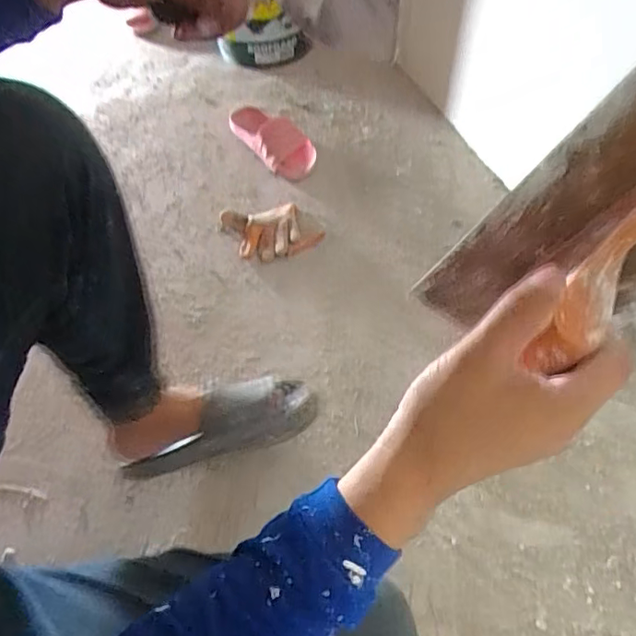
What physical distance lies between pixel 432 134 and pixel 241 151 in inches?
16.14

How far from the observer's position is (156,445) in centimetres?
71.7

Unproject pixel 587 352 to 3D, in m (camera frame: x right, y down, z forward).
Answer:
(0.131, 0.017, 0.266)

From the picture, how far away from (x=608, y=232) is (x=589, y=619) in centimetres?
53.4

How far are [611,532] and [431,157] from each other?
2.445 feet

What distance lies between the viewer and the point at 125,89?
1.357 metres

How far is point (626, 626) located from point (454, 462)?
53.3cm

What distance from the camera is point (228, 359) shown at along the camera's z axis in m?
0.873

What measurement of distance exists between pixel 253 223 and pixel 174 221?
0.533 feet

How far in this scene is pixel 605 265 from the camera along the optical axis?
0.274 meters

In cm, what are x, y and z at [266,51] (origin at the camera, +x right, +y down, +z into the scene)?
(-12.5, -65.3, 134.1)

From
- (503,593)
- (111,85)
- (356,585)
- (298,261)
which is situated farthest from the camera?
(111,85)

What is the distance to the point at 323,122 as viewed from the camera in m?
1.230

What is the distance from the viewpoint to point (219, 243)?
3.360 ft

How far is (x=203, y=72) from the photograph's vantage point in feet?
4.566

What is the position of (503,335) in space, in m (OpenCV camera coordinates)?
(0.089, 0.008, 0.263)

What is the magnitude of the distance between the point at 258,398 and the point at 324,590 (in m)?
0.478

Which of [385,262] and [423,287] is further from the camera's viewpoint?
[385,262]

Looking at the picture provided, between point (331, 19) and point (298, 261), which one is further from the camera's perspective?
point (298, 261)

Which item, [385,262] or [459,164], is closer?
[385,262]

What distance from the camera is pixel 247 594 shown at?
0.257m

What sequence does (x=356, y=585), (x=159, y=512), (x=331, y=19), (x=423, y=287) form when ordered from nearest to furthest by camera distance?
(x=356, y=585) < (x=331, y=19) < (x=423, y=287) < (x=159, y=512)

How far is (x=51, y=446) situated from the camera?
79.3 centimetres
